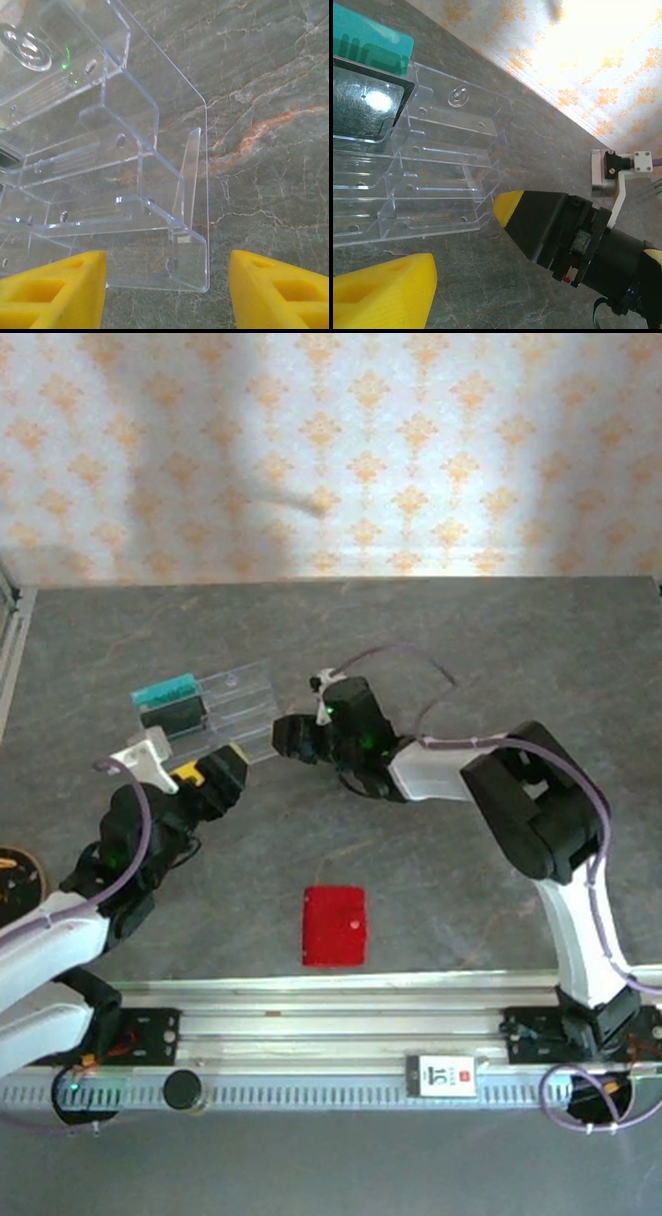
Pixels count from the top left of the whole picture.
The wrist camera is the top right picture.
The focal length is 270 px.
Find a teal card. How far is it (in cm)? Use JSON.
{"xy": [359, 41], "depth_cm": 16.4}
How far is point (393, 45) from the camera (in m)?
0.173
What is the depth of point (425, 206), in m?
0.256
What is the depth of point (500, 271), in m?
0.277
